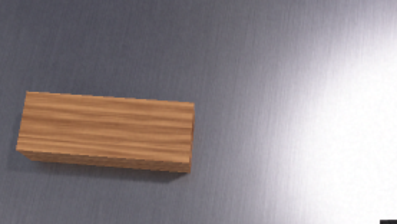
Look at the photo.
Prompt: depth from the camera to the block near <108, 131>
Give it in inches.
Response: 8.1 inches.

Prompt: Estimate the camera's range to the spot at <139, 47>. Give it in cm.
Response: 23.8 centimeters.

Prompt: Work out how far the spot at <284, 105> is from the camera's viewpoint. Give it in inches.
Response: 9.0 inches.

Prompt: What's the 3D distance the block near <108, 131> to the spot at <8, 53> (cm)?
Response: 6.9 centimeters.

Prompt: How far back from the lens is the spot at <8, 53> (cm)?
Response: 23.8 centimeters.

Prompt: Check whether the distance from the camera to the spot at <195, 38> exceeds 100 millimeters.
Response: Yep.

